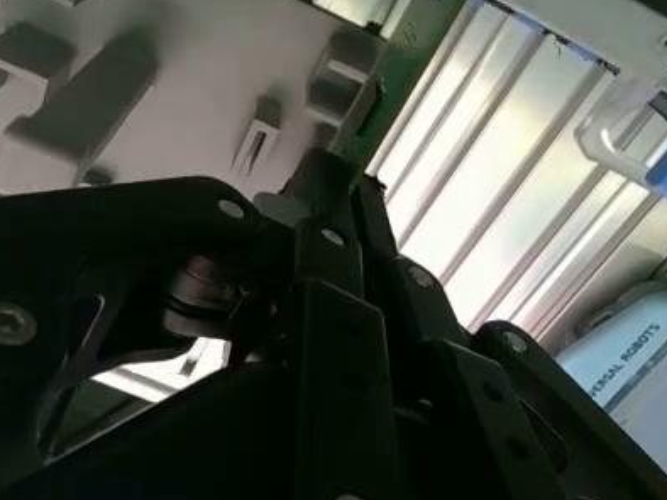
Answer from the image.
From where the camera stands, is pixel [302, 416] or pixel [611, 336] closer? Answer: pixel [302, 416]
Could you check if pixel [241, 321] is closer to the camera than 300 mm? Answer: yes
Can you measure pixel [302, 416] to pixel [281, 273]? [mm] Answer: roughly 44 mm
